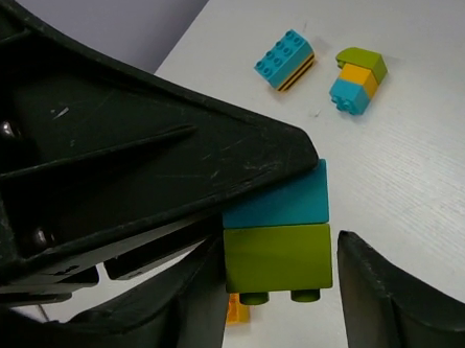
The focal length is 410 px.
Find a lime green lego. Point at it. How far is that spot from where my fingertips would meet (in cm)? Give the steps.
Where the fingertips would meet: pixel (283, 240), depth ≈ 14.9 cm
Lime green lego: pixel (353, 55), depth ≈ 43.4 cm
Ahead = object depth − fingertip depth = 43.4 − 14.9 = 28.5 cm
Right of the fingertips ≈ 7.4 cm
Down from the fingertips ≈ -15.4 cm
Distance = √(ahead² + right² + down²) = √(28.5² + 7.4² + (-15.4)²) = 33.2 cm
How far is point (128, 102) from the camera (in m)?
0.115
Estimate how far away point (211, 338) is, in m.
0.113
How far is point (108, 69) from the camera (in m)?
0.113
